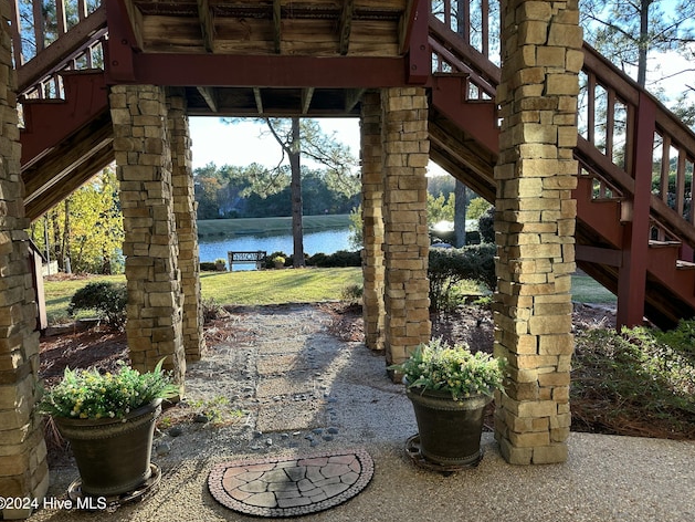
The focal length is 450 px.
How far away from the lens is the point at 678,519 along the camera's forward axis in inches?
116

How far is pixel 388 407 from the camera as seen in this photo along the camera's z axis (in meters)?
4.90

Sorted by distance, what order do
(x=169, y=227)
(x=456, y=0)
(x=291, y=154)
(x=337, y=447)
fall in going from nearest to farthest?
(x=337, y=447)
(x=169, y=227)
(x=456, y=0)
(x=291, y=154)

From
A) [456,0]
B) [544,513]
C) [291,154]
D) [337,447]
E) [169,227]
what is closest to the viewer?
[544,513]

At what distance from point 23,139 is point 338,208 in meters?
42.2

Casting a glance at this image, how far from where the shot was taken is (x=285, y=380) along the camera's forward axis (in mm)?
5694

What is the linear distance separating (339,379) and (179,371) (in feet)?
6.32

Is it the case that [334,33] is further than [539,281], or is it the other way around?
[334,33]

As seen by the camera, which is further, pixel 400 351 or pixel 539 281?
pixel 400 351

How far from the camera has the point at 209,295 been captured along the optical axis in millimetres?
11571

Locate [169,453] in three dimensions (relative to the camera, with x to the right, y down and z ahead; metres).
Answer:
(-1.57, 1.70, 3.97)

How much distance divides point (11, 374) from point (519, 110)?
405 cm

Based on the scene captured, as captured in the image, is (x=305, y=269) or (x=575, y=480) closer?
(x=575, y=480)

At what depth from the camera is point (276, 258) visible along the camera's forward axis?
17419mm

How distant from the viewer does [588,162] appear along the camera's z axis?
229 inches

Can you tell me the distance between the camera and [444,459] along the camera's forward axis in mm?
3542

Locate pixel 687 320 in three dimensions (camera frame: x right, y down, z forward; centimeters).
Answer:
(462, 80, 613)

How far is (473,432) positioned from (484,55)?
182 inches

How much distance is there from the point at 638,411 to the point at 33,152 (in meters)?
6.80

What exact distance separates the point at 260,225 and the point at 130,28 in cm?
3615

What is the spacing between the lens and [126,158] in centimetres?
471

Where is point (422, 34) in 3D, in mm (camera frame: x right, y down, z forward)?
(818, -2462, 4918)

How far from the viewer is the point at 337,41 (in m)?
5.05
